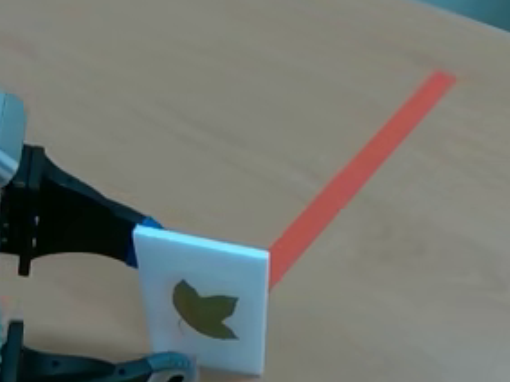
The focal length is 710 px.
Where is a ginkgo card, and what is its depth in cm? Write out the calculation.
Location: (202, 285)
Opposite edges: (141, 289), (265, 314)
Apparent size = sqrt((265 - 141)^2 + (314 - 289)^2) = 126 px
Real size: about 6.1 cm
Depth = focal length * real size / apparent size = 710 * 6.1 / 126 = 34.4 cm
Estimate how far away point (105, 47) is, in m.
0.574
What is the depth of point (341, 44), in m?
0.599
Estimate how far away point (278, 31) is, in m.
0.604
